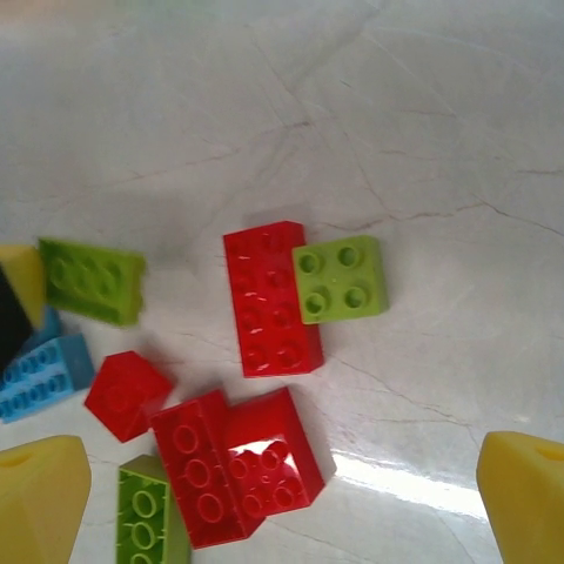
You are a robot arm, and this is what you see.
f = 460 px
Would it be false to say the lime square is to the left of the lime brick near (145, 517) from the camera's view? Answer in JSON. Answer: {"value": "yes"}
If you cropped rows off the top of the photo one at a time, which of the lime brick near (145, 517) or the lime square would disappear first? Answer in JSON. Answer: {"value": "the lime square"}
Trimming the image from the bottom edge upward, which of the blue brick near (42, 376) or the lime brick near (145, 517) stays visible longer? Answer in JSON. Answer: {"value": "the blue brick"}
